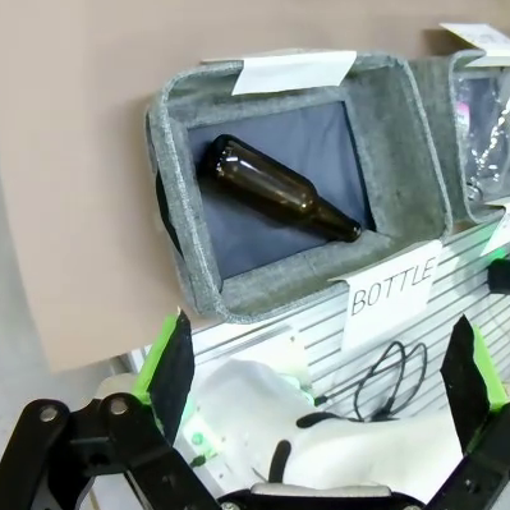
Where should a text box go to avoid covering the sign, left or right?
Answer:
left
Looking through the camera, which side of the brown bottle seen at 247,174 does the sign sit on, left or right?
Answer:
right
